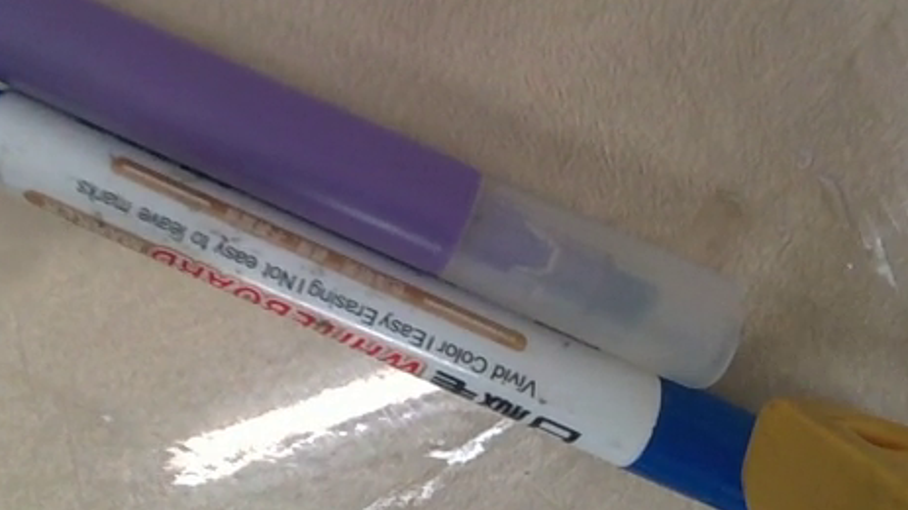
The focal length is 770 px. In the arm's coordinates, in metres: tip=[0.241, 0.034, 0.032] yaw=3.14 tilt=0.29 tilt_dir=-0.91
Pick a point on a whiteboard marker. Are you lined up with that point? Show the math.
Whiteboard marker: at (299, 301)
Spot straight below the gripper: (384, 346)
Gap right in the image ≈ -0.009 m
Gap up in the image ≈ 0.013 m
Image right, in the arm's axes = (cos(yaw), sin(yaw)) = (cos(3.14), sin(3.14)) = (-1.000, 0.002)
Image up, in the arm's axes = (-sin(yaw), cos(yaw)) = (-0.002, -1.000)
Move = gap right · image right + gap up · image up = -0.009 · (-1.000, 0.002) + 0.013 · (-0.002, -1.000) = (0.009, -0.013) m
Target = tip + move = (0.241, 0.034) + (0.009, -0.013) = (0.250, 0.021) m
Distance to move = √(0.009² + (-0.013)²) = 0.016 m
Lined up (within 0.02 m)? 0.016 < 0.02, so yes
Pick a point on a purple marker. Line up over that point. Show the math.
Purple marker: at (161, 110)
Spot straight below the gripper: (384, 346)
Gap right in the image ≈ -0.026 m
Gap up in the image ≈ 0.038 m
Image right, in the arm's axes = (cos(yaw), sin(yaw)) = (cos(3.14), sin(3.14)) = (-1.000, 0.002)
Image up, in the arm's axes = (-sin(yaw), cos(yaw)) = (-0.002, -1.000)
Move = gap right · image right + gap up · image up = -0.026 · (-1.000, 0.002) + 0.038 · (-0.002, -1.000) = (0.026, -0.038) m
Target = tip + move = (0.241, 0.034) + (0.026, -0.038) = (0.267, -0.004) m
Distance to move = √(0.026² + (-0.038)²) = 0.046 m
Lined up already (within 0.02 m)? 0.046 ≥ 0.02, so no
